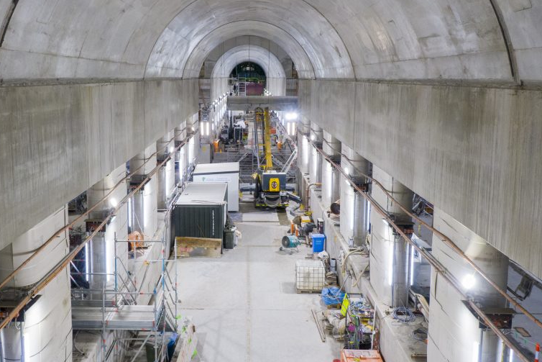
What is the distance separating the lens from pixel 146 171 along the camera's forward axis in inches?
670

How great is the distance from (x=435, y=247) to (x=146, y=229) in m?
9.78

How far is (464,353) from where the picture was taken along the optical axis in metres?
8.39

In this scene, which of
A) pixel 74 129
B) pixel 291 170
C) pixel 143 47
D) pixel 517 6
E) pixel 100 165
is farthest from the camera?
pixel 291 170

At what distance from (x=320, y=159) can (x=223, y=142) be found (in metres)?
21.1

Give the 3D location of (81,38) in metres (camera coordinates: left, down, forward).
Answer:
(2.66, -2.00, 7.84)

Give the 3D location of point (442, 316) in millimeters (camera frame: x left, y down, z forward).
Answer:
(-2713, 2142, 9193)

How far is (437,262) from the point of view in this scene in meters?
9.41

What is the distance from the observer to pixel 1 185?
5488mm

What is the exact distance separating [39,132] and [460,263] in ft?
20.1

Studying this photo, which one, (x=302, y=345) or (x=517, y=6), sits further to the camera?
(x=302, y=345)

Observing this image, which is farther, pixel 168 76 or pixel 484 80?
pixel 168 76

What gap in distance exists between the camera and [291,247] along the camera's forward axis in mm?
20650

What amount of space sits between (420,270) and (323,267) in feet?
10.3

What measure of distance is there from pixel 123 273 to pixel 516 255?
10099 mm

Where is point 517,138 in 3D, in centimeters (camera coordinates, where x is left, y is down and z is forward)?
(-234, -40, 550)

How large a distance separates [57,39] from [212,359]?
837cm

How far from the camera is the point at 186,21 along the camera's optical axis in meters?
14.7

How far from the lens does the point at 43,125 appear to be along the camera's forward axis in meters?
6.63

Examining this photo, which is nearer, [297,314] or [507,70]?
[507,70]

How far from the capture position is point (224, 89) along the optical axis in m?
46.5

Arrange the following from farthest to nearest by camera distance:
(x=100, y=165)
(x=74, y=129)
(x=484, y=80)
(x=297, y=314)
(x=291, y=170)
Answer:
(x=291, y=170) > (x=297, y=314) > (x=100, y=165) > (x=74, y=129) > (x=484, y=80)

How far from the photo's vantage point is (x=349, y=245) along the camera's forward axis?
1723cm
